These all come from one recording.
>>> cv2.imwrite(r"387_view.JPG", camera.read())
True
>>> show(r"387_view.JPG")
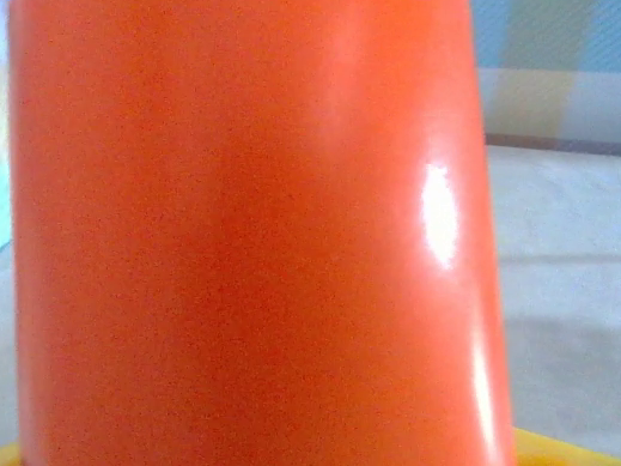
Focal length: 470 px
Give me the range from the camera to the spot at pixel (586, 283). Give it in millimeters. 411 mm.
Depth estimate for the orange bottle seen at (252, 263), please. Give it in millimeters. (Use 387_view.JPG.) 49 mm.
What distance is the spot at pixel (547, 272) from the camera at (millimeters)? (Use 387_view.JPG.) 424 mm.
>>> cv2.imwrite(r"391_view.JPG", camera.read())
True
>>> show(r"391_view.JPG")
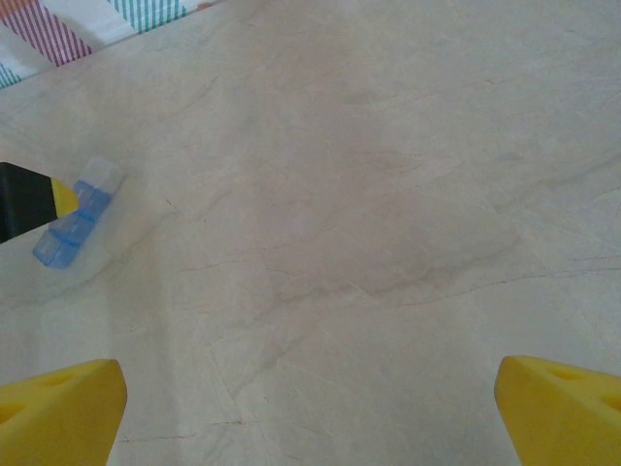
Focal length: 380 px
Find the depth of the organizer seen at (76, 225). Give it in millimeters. 368 mm.
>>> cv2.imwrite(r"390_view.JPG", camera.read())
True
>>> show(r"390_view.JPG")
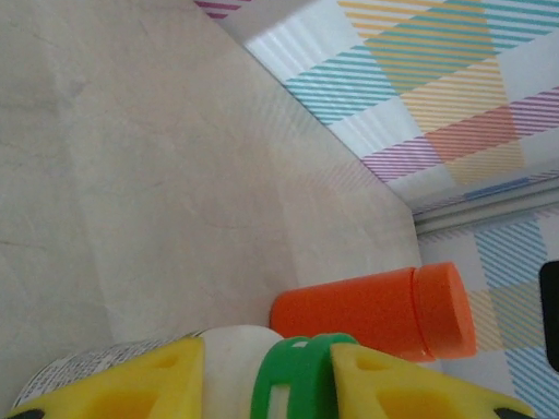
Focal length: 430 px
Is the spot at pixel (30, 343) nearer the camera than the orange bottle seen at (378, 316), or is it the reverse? The spot at pixel (30, 343).
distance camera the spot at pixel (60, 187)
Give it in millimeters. 167 mm.
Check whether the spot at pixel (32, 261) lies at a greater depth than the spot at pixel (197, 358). Yep.
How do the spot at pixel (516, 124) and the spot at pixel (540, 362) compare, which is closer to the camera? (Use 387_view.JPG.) The spot at pixel (540, 362).
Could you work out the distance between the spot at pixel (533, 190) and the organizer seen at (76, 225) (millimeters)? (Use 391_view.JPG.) 385 mm.
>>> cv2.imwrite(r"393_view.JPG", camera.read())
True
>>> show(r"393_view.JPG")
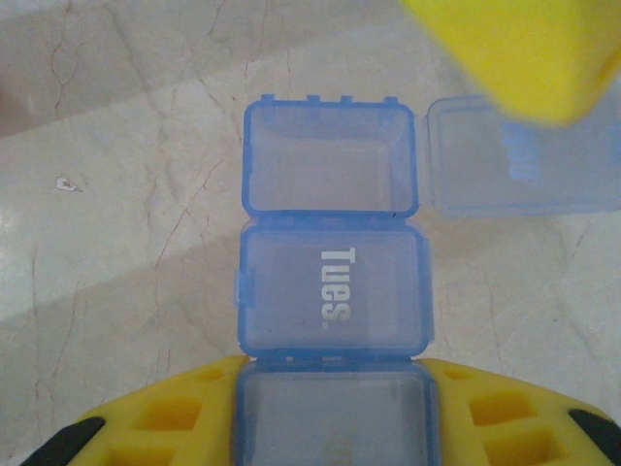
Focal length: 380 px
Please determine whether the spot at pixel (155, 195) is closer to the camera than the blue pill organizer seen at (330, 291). Nope.
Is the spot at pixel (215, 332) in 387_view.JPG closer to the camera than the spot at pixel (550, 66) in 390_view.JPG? Yep.
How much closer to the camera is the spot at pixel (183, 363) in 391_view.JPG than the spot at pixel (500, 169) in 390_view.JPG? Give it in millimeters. 316 mm.
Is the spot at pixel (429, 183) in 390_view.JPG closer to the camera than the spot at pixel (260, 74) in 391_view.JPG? Nope.
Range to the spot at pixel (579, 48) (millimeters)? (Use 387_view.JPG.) 580 mm.
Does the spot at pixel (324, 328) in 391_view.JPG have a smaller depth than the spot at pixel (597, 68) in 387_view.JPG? Yep.
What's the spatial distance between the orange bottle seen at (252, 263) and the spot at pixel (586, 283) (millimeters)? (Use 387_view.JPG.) 436 mm.
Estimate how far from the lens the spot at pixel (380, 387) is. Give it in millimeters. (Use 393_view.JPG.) 72 mm.
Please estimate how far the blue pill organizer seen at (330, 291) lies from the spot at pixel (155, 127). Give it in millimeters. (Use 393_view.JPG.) 148 mm.
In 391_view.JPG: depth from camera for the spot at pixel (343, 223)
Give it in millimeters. 263 mm.
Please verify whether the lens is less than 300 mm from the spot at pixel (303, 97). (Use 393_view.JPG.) Yep.
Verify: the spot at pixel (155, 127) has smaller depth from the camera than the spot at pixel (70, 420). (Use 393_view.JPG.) Nope.
